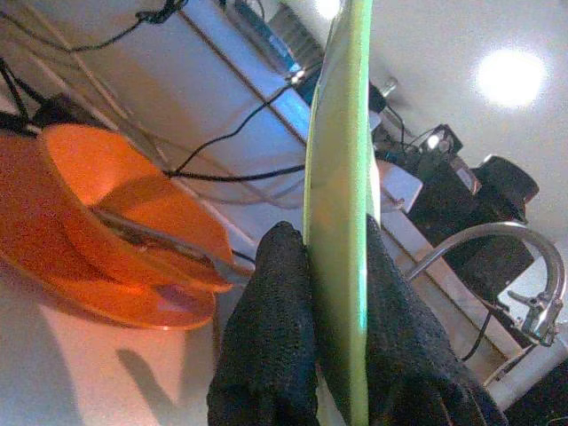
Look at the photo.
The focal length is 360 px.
Can you estimate how far the orange plate seen at (x=53, y=285) is from the orange bowl seen at (x=160, y=206) in centimeters?
15.9 centimetres
What's the z-distance of the spot at (x=442, y=340) from the camera in centimeters?
6.3 centimetres
Work out how far the spot at (x=43, y=144) is from the camera's viewpoint. Measure in centimeters.
22.4 centimetres
Depth comparison between the spot at (x=151, y=351) and the orange bowl seen at (x=160, y=206): which is farther?
the orange bowl seen at (x=160, y=206)
Compared with the spot at (x=144, y=341), is the spot at (x=72, y=340) closer to the camera? Write 1 for yes and 0 for no.
1
